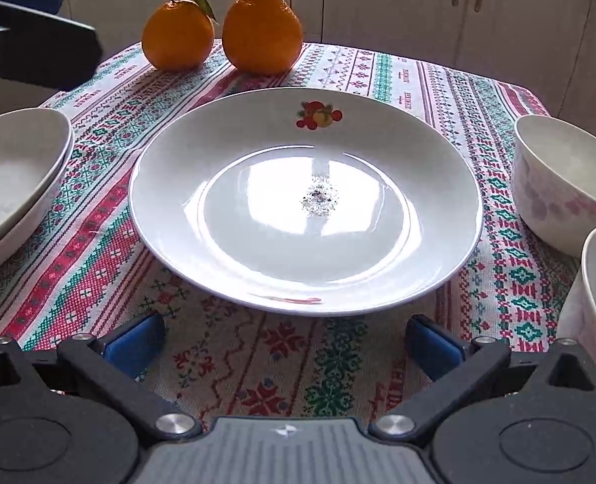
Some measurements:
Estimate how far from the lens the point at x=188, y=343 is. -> 15 centimetres, roughly.
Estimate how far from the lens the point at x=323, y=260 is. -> 18 centimetres, roughly.
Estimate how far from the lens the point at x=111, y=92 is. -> 33 centimetres, roughly.
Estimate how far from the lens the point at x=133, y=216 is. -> 15 centimetres, roughly.
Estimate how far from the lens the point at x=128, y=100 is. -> 31 centimetres, roughly.
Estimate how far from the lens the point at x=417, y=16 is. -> 81 centimetres, roughly.
